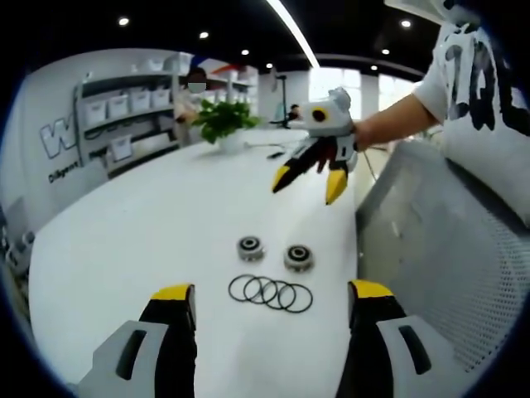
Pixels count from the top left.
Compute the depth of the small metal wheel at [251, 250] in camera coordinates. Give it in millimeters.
252 millimeters
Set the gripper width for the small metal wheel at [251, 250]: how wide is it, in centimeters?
3.9 centimeters
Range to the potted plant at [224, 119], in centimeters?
78.5 centimeters
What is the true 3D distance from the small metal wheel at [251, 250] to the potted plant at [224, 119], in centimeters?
74.7 centimeters
